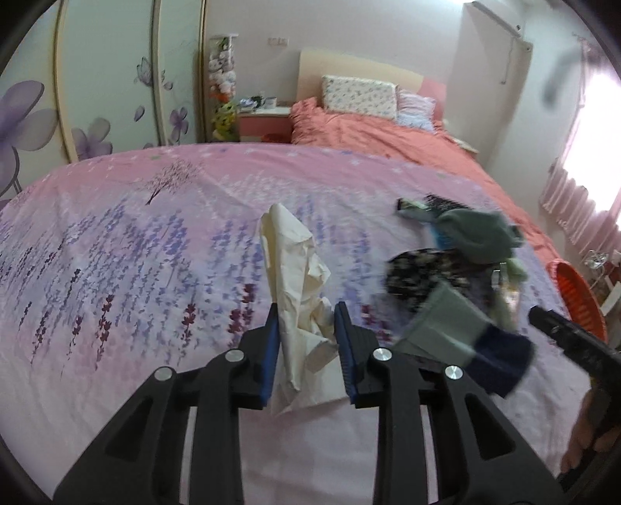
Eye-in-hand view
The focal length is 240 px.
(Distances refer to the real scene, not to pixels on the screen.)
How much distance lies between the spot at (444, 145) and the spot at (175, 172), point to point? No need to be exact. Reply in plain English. The 3D distance between the spot at (444, 145) and the spot at (175, 172) comes to 200cm.
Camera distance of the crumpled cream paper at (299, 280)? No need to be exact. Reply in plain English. The distance between the lens and the crumpled cream paper at (299, 280) is 12cm.
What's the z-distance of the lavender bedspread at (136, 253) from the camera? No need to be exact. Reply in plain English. The camera depth at the lavender bedspread at (136, 253) is 20cm.
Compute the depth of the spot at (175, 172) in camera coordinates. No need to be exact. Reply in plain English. Seen from the camera, the spot at (175, 172) lies at a depth of 31cm.
